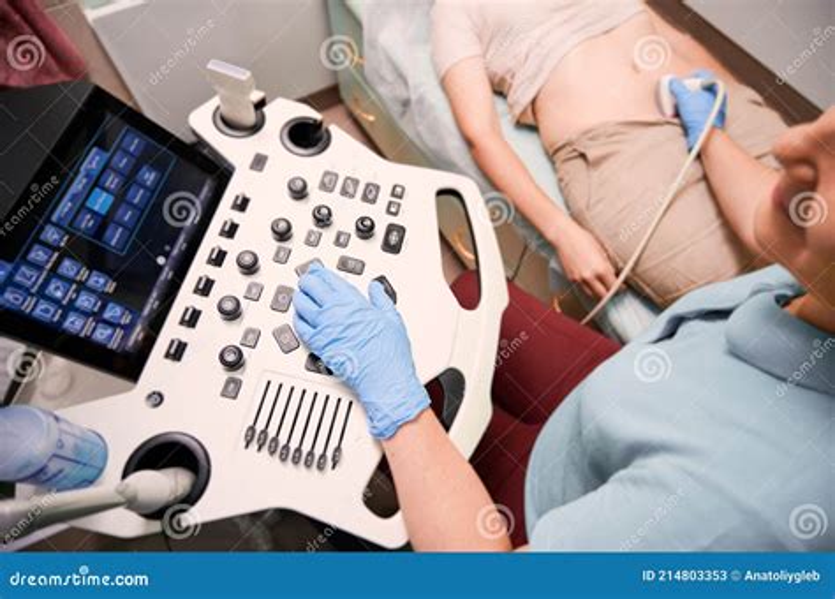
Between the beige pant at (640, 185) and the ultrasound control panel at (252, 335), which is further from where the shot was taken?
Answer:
The beige pant
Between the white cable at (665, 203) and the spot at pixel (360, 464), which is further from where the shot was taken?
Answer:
The white cable at (665, 203)
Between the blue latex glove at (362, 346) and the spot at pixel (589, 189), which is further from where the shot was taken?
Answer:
The spot at pixel (589, 189)
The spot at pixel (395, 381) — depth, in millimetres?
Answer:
748 millimetres
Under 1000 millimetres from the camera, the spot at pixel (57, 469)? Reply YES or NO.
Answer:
YES
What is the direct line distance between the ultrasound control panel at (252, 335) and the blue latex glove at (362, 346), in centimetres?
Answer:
12.9 centimetres
